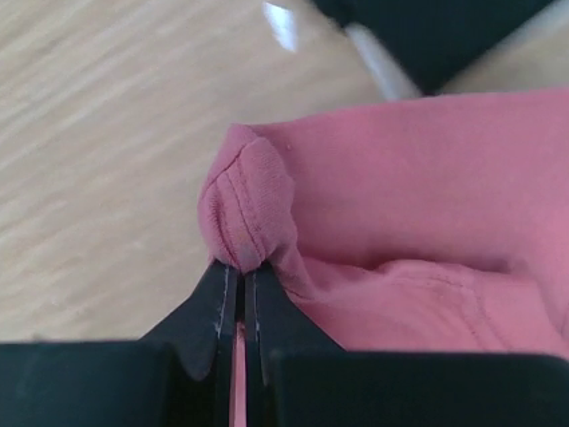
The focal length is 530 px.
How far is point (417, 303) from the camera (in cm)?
20.5
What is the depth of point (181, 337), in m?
0.089
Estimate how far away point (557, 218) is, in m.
0.195
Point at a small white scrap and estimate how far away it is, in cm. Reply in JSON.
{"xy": [281, 19], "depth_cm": 28.9}
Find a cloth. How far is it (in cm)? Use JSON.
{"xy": [471, 222], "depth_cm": 20.1}
